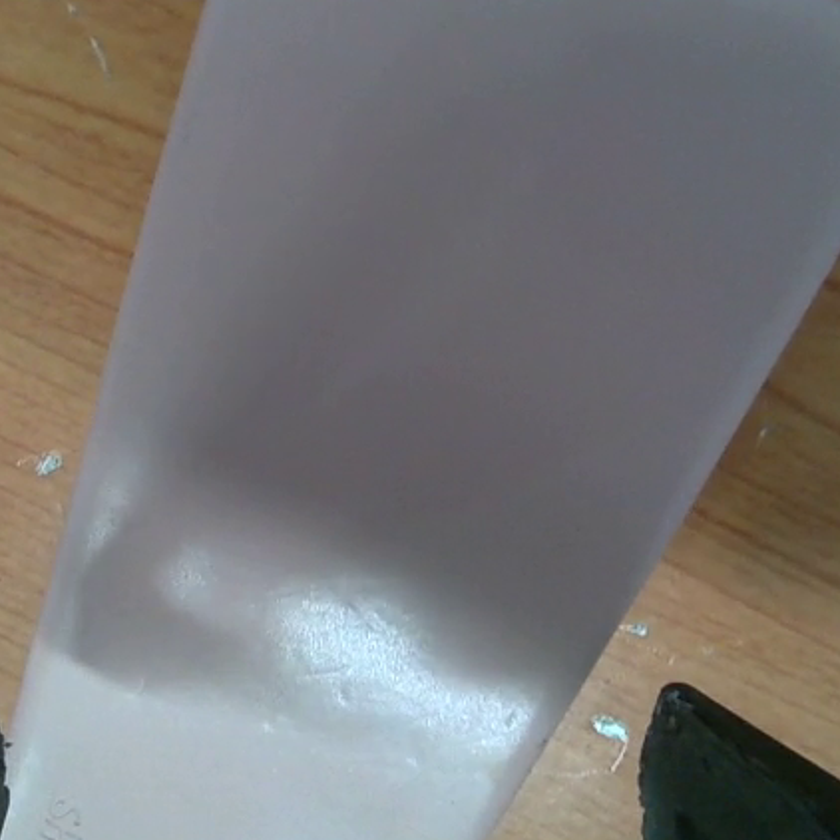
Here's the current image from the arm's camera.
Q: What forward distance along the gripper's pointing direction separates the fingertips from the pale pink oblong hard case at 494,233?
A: About 0.5 inches, forward only.
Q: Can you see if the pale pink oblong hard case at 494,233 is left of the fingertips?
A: Nope.
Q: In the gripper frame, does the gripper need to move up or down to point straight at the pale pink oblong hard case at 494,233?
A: The gripper should go up.
